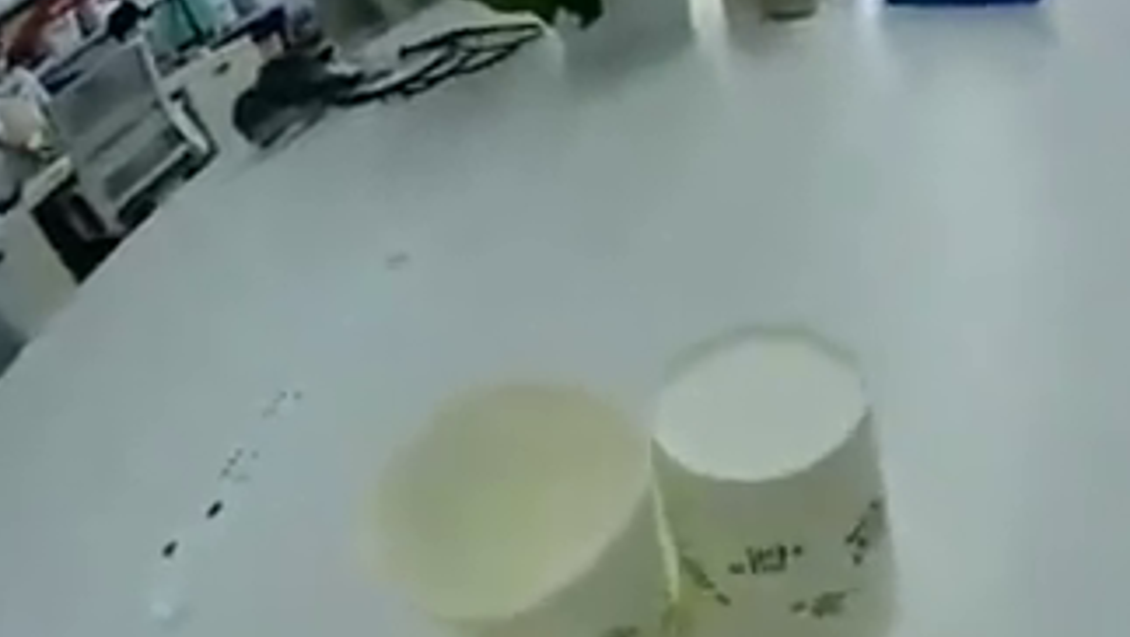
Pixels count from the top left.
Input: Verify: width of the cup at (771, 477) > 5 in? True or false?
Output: false
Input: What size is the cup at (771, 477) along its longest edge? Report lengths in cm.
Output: 7.2
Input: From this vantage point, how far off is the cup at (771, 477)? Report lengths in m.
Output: 0.155
